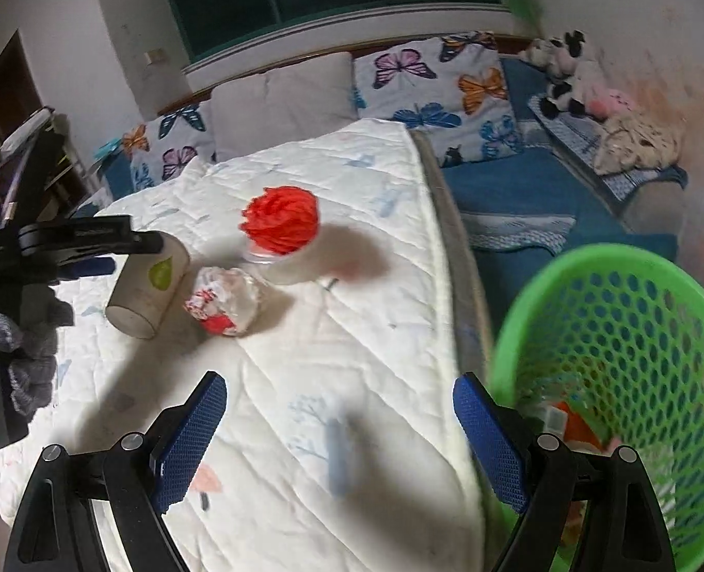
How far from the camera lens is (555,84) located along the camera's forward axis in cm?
83.7

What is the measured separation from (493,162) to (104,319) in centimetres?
114.6

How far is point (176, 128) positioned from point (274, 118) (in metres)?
0.442

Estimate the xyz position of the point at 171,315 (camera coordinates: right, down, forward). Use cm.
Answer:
(-16.9, 2.7, 26.4)

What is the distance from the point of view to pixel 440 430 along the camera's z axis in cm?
15.3

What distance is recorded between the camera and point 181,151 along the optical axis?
1.095m

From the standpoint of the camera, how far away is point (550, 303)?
0.204 m

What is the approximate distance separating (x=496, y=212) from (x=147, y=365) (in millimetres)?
827

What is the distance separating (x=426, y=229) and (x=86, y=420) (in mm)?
360

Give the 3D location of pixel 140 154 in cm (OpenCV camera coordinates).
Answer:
(-93.3, -59.0, 109.6)

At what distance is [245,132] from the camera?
105.7 centimetres

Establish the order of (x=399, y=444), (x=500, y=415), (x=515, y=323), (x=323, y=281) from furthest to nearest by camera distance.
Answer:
1. (x=323, y=281)
2. (x=515, y=323)
3. (x=399, y=444)
4. (x=500, y=415)

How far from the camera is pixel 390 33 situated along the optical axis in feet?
4.532

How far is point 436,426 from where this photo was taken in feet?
0.507

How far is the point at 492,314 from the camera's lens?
55.1 cm

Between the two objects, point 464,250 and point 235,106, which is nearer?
point 464,250

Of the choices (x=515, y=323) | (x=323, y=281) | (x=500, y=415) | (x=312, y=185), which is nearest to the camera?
(x=500, y=415)

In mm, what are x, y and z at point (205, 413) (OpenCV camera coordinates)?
(-48, 42, 90)

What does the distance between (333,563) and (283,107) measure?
120.5 centimetres

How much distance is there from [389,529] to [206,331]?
7.92 inches

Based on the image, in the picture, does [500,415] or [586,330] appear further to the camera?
[586,330]

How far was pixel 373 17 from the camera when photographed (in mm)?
1321

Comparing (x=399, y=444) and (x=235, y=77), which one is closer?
(x=399, y=444)
